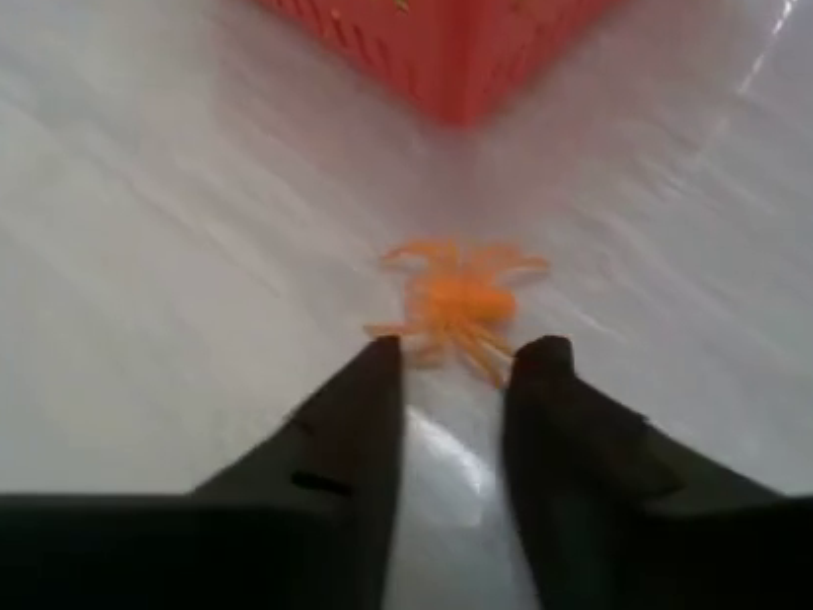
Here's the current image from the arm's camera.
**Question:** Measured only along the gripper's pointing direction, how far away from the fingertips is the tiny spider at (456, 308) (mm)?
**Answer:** 10 millimetres

